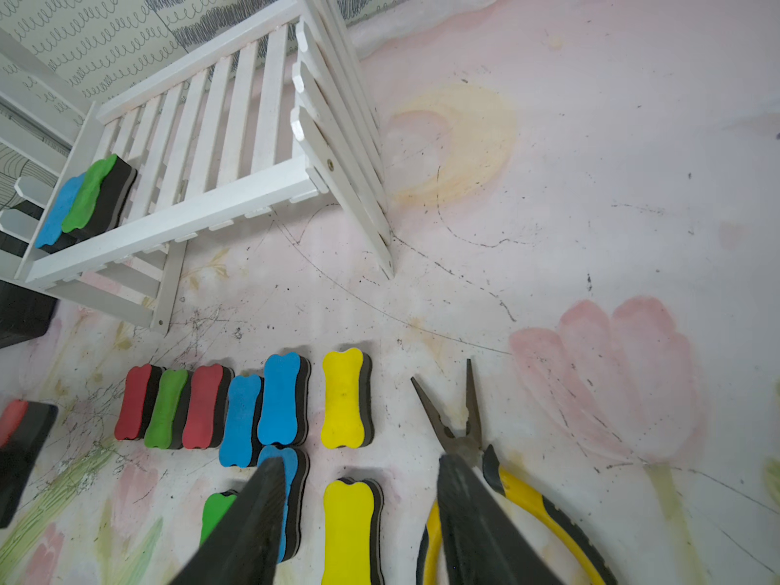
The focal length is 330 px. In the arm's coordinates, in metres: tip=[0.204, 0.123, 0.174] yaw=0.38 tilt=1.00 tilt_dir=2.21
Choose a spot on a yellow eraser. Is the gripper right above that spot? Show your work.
Yellow eraser: at (350, 498)
Spot straight below the gripper: (446, 471)
Gap right in the picture ≈ -0.066 m
Gap up in the picture ≈ -0.016 m
Picture right, in the arm's axes = (cos(yaw), sin(yaw)) = (cos(0.38), sin(0.38)) = (0.929, 0.371)
Picture up, in the arm's axes = (-sin(yaw), cos(yaw)) = (-0.371, 0.929)
Move = gap right × picture right + gap up × picture up = -0.066 × (0.929, 0.371) + (-0.016) × (-0.371, 0.929) = (-0.055, -0.039) m
New position = tip + move = (0.204, 0.123) + (-0.055, -0.039) = (0.149, 0.084) m
Distance to move = √((-0.055)² + (-0.039)²) = 0.067 m
Lined up (within 0.02 m)? 0.067 ≥ 0.02, so no
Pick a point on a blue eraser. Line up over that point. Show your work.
Blue eraser: at (240, 447)
Spot straight below the gripper: (446, 471)
Gap right in the picture ≈ -0.167 m
Gap up in the picture ≈ 0.015 m
Picture right, in the arm's axes = (cos(yaw), sin(yaw)) = (cos(0.38), sin(0.38)) = (0.929, 0.371)
Picture up, in the arm's axes = (-sin(yaw), cos(yaw)) = (-0.371, 0.929)
Move = gap right × picture right + gap up × picture up = -0.167 × (0.929, 0.371) + 0.015 × (-0.371, 0.929) = (-0.161, -0.048) m
New position = tip + move = (0.204, 0.123) + (-0.161, -0.048) = (0.043, 0.075) m
Distance to move = √((-0.161)² + (-0.048)²) = 0.168 m
Lined up before the move (within 0.02 m)? 0.168 ≥ 0.02, so no
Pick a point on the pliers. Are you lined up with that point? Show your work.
Pliers: at (503, 482)
Spot straight below the gripper: (446, 471)
Gap right in the picture ≈ 0.037 m
Gap up in the picture ≈ -0.005 m
Picture right, in the arm's axes = (cos(yaw), sin(yaw)) = (cos(0.38), sin(0.38)) = (0.929, 0.371)
Picture up, in the arm's axes = (-sin(yaw), cos(yaw)) = (-0.371, 0.929)
Move = gap right × picture right + gap up × picture up = 0.037 × (0.929, 0.371) + (-0.005) × (-0.371, 0.929) = (0.036, 0.009) m
New position = tip + move = (0.204, 0.123) + (0.036, 0.009) = (0.240, 0.132) m
Distance to move = √(0.036² + 0.009²) = 0.037 m
Lined up (within 0.02 m)? 0.037 ≥ 0.02, so no
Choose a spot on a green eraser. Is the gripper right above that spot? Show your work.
Green eraser: at (211, 508)
Spot straight below the gripper: (446, 471)
Gap right in the picture ≈ -0.189 m
Gap up in the picture ≈ -0.027 m
Picture right, in the arm's axes = (cos(yaw), sin(yaw)) = (cos(0.38), sin(0.38)) = (0.929, 0.371)
Picture up, in the arm's axes = (-sin(yaw), cos(yaw)) = (-0.371, 0.929)
Move = gap right × picture right + gap up × picture up = -0.189 × (0.929, 0.371) + (-0.027) × (-0.371, 0.929) = (-0.166, -0.095) m
New position = tip + move = (0.204, 0.123) + (-0.166, -0.095) = (0.038, 0.028) m
Distance to move = √((-0.166)² + (-0.095)²) = 0.191 m
Lined up (within 0.02 m)? 0.191 ≥ 0.02, so no
